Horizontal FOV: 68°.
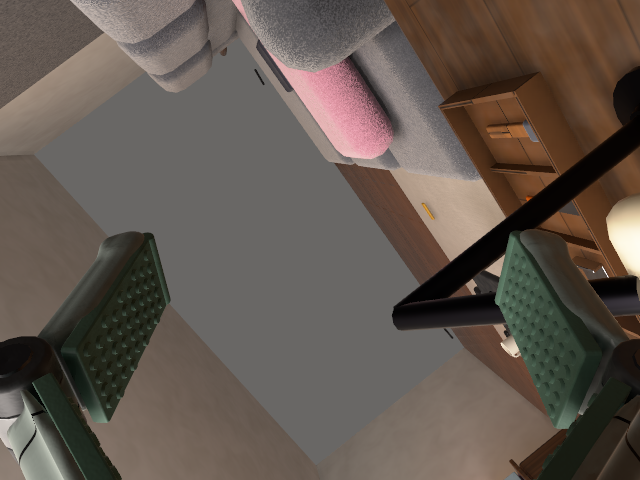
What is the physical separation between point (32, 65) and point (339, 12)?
10.022 feet

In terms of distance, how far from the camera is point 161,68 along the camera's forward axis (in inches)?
81.68

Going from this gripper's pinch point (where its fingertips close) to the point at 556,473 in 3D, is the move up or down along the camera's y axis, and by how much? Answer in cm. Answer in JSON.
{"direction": "down", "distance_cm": 2.8}

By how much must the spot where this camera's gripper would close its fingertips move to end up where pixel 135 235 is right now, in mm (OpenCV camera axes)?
(-52, -8, -9)

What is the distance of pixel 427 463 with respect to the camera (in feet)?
20.293

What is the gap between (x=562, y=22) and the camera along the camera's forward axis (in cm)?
39.7

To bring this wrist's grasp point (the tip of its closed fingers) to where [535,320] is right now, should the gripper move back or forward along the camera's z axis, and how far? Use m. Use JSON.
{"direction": "back", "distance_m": 0.025}

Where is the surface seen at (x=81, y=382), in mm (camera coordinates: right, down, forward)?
(-50, 30, 100)

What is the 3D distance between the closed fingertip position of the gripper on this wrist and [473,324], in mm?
195

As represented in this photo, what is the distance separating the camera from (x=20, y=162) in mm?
5364

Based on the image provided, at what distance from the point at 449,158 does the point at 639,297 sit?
3.899 ft

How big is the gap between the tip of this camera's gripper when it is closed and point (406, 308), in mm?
217

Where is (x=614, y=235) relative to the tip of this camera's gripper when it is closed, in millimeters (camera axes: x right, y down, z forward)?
(138, -9, 91)

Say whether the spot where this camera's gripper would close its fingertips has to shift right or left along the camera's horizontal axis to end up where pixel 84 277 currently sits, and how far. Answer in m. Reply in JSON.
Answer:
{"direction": "left", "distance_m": 0.060}

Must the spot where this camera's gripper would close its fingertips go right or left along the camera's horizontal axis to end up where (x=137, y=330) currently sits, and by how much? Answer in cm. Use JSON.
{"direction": "left", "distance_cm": 5.0}

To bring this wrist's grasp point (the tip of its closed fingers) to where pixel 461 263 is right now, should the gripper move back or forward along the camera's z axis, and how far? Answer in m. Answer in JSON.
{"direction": "forward", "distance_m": 0.212}

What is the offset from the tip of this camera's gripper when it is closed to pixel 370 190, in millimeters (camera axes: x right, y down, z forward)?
(608, -606, 5617)

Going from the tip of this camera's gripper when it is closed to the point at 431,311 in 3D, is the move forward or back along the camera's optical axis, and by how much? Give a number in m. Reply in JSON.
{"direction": "forward", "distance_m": 0.185}

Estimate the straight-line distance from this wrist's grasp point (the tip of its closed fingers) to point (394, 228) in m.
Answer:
5.982

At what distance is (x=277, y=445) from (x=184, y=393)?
6.871ft
